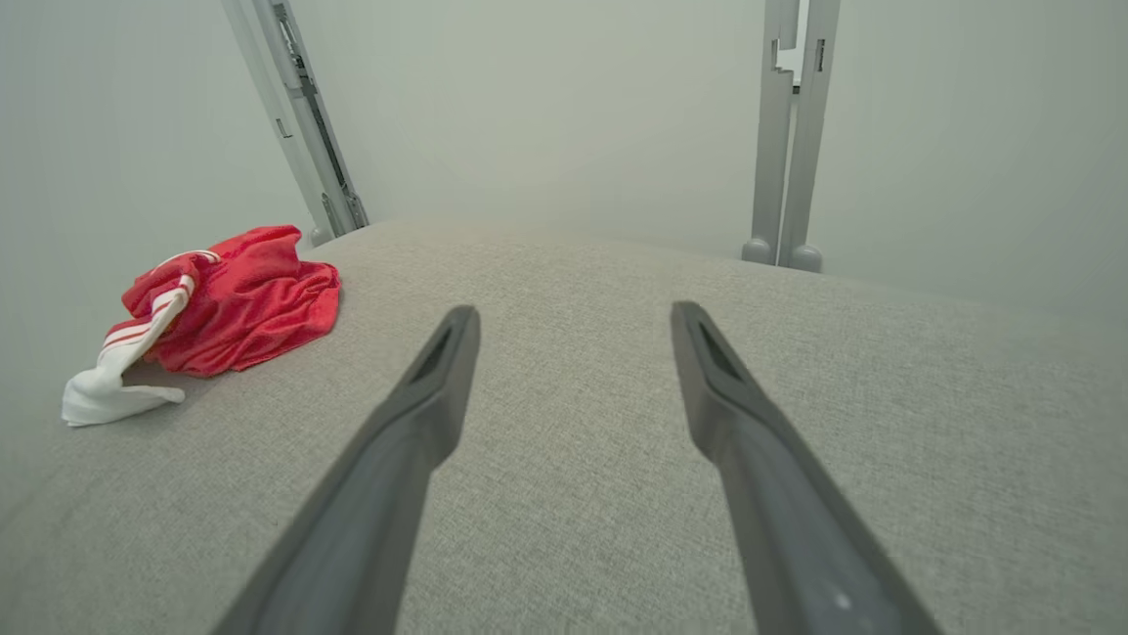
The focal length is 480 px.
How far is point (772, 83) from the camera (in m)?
0.596
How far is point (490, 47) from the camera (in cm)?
80.2
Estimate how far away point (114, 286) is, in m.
0.733
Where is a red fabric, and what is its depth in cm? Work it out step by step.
Location: (261, 308)
Edge pixels: (209, 257), (248, 366)
Size in the image = sqrt((248 - 209)^2 + (366 - 257)^2) = 116 px
Real size: about 8.8 cm
Distance = focal length * real size / size in the image = 480 * 8.8 / 116 = 36.4 cm
